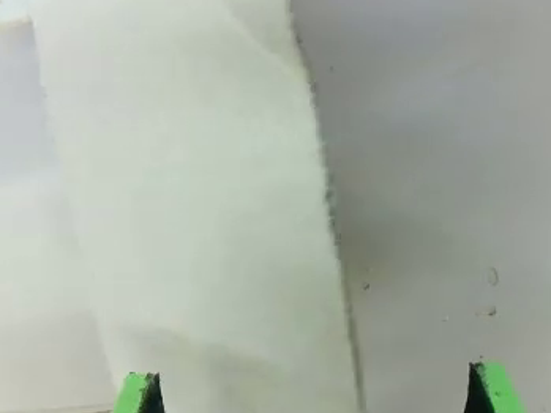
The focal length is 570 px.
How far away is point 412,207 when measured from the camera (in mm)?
306

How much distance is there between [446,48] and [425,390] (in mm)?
200

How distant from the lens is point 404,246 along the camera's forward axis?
1.017ft

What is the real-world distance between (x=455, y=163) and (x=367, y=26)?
0.290 feet

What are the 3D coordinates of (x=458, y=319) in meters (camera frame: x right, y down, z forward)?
(0.106, 0.066, 0.318)

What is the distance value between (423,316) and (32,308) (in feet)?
0.746

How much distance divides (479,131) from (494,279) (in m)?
0.087

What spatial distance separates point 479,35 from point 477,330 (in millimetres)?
170

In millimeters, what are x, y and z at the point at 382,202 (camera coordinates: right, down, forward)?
(58, -2, 305)

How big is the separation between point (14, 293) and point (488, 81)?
294mm

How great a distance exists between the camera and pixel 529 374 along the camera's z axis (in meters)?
0.325

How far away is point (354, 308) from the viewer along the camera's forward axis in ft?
1.039

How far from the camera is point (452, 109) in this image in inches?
11.69

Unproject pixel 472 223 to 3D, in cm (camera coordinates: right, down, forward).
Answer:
(11.0, 0.9, 30.8)

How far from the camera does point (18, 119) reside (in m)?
0.292

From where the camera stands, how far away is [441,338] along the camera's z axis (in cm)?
32.0

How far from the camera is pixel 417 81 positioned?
11.59 inches

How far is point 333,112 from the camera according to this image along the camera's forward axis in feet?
0.974
